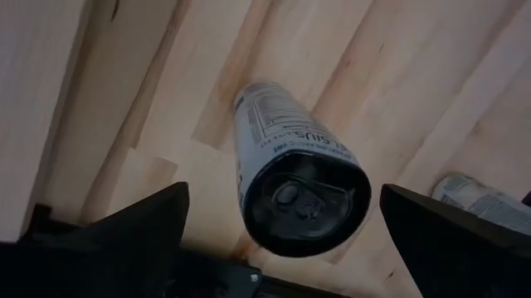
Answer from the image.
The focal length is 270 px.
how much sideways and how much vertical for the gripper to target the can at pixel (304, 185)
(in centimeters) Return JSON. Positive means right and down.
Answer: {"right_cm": 0.5, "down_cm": -0.4}
